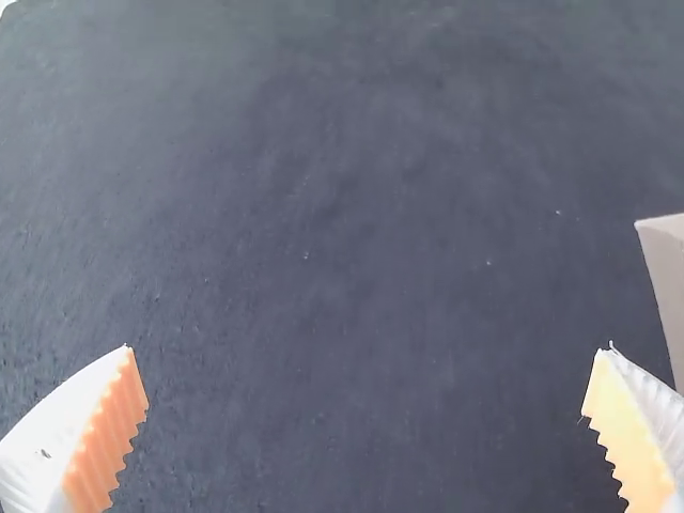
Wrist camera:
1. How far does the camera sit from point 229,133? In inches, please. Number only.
15
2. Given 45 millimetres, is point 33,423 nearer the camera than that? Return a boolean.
False
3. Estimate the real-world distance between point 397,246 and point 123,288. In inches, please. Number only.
6
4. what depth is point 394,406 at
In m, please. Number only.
0.29
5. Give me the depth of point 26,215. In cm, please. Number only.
35
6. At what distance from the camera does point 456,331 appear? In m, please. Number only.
0.31
